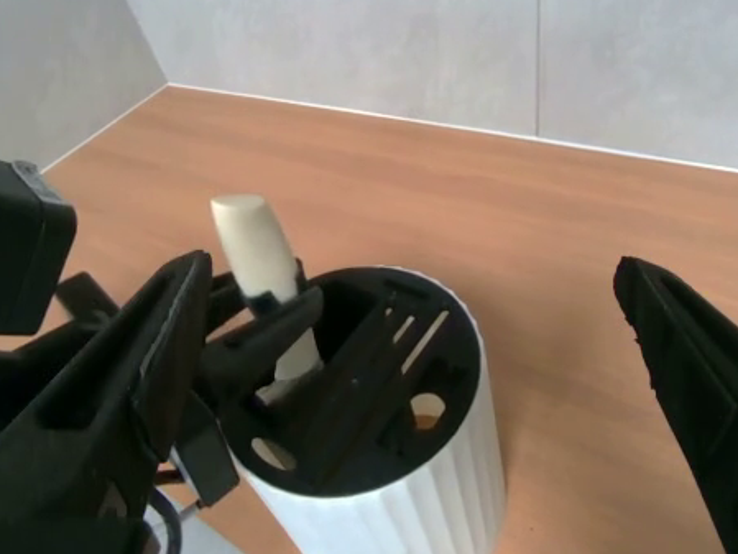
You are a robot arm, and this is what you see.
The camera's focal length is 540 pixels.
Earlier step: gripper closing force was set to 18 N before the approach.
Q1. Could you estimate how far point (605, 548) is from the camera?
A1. 15.0 inches.

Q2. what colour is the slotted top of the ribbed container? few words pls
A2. Black

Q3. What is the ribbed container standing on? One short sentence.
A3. The ribbed container is standing on a wood-look surface.

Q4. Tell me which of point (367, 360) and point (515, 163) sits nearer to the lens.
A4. Point (367, 360).

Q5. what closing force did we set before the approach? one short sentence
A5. The closing force was set to 18 N.

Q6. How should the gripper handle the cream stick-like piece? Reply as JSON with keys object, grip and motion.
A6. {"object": "cream stick-like piece", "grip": "firm but gentle, across the sides", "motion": "move slowly along its length so it doesn't catch on the opening"}

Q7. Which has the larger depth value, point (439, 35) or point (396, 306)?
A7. Point (439, 35).

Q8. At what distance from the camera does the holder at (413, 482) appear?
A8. 9.6 inches.

